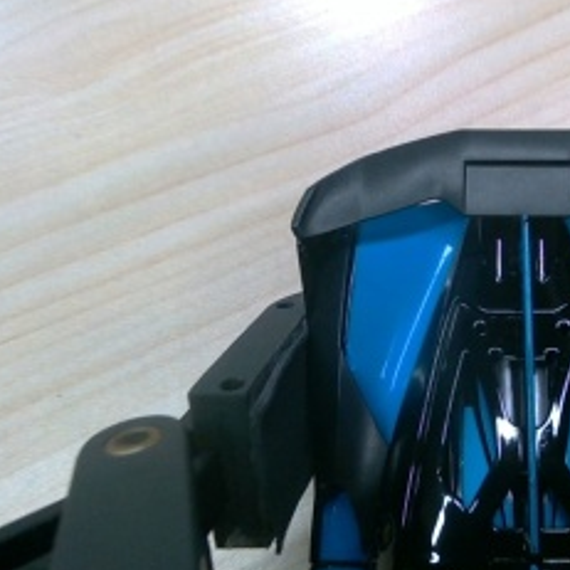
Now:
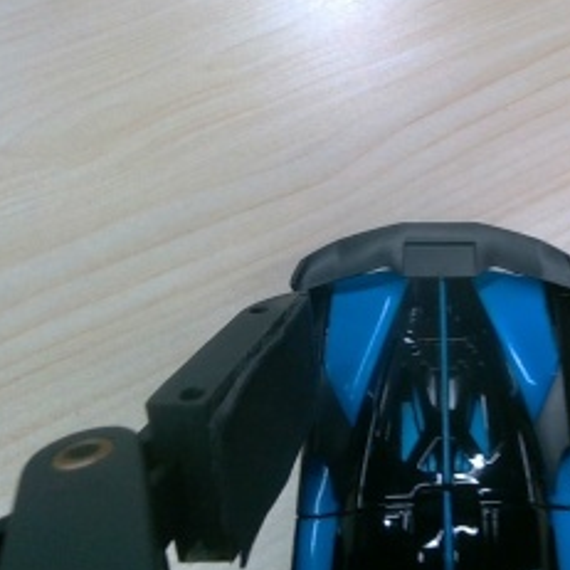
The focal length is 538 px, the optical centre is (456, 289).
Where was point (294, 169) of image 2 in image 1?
[326, 104]
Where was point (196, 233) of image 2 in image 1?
[206, 178]
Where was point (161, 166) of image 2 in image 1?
[166, 96]
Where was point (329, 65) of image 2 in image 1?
out of view
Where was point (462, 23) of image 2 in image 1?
out of view
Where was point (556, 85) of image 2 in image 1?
out of view
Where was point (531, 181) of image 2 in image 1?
out of view
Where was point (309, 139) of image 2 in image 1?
[344, 69]
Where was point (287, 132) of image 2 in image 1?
[318, 60]
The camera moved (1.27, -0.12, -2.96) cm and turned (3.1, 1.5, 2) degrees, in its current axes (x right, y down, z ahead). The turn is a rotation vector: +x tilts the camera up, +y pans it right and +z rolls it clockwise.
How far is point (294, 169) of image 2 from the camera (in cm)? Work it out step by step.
In image 1: (326, 104)
Lens distortion: small
Corrected for the turn = (326, 104) rotated by (-3.1, -1.5, -2) degrees = (307, 140)
Disparity in y = 140 − 169 = -29 px
Pixels from centre = 140 − 289 = -149 px
Depth = (focal length × move down − pixels from centre × move ahead) ÷ disparity = (538 × (-0.12) − (-149) × (-2.96)) ÷ (-29) = (-64.56 − 441.04) ÷ (-29) = -505.6 ÷ (-29) = 17.4 cm
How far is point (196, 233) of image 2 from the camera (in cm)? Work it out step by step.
In image 1: (206, 178)
Lens distortion: small
Corrected for the turn = (206, 178) rotated by (-3.1, -1.5, -2) degrees = (188, 216)
Disparity in y = 216 − 233 = -17 px
Pixels from centre = 216 − 289 = -73 px
Depth = (focal length × move down − pixels from centre × move ahead) ÷ disparity = (538 × (-0.12) − (-73) × (-2.96)) ÷ (-17) = (-64.56 − 216.08) ÷ (-17) = -280.64 ÷ (-17) = 16.5 cm
